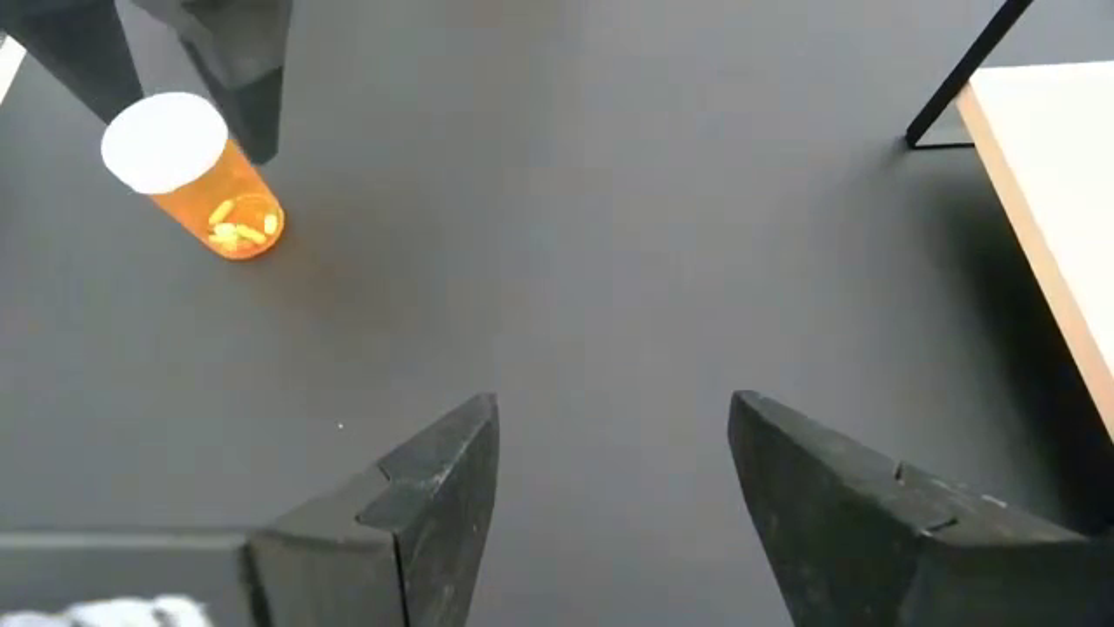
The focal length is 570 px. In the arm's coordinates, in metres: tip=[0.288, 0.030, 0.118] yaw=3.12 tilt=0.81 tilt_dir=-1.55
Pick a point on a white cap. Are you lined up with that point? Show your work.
White cap: pixel (164, 140)
Spot straight below the gripper: (599, 500)
Gap right in the image ≈ -0.172 m
Gap up in the image ≈ 0.129 m
Image right, in the arm's axes = (cos(yaw), sin(yaw)) = (cos(3.12), sin(3.12)) = (-1.000, 0.022)
Image up, in the arm's axes = (-sin(yaw), cos(yaw)) = (-0.022, -1.000)
Move = gap right * image right + gap up * image up = -0.172 * (-1.000, 0.022) + 0.129 * (-0.022, -1.000) = (0.169, -0.133) m
New position = tip + move = (0.288, 0.030) + (0.169, -0.133) = (0.457, -0.103) m
Distance to move = sqrt(0.169^2 + (-0.133)^2) = 0.215 m
Lined up (within 0.02 m)? 0.215 >= 0.02, so no
